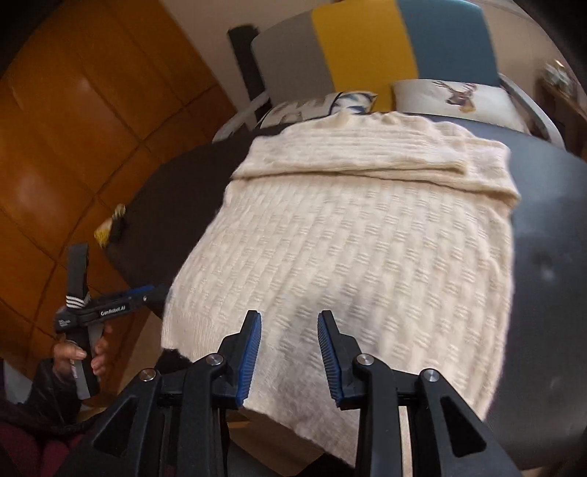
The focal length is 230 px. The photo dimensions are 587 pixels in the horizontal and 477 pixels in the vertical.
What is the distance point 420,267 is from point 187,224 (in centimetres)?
41.0

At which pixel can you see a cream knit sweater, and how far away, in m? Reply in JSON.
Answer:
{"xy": [367, 249], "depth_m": 0.211}

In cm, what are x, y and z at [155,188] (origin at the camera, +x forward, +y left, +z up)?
(73.0, 50.6, 25.1)

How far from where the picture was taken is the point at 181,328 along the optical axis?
26.3 cm

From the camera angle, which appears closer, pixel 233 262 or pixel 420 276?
pixel 420 276

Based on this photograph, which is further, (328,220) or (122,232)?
(122,232)

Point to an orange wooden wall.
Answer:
(92, 128)

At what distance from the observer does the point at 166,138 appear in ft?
3.34

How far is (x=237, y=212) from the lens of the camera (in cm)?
33.5

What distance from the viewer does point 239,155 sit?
19.79 inches

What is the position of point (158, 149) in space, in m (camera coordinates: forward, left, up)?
(0.997, 0.715, 0.571)

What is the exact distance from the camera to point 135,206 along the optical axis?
0.76 metres

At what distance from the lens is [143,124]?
0.88 metres

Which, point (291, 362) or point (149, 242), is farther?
point (149, 242)

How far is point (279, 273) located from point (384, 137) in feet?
0.84

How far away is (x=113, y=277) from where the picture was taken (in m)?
0.87

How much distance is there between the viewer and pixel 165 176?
759 mm

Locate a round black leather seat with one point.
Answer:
(550,292)

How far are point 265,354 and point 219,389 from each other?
0.475ft

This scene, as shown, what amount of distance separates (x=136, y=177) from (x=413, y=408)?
1.28 metres
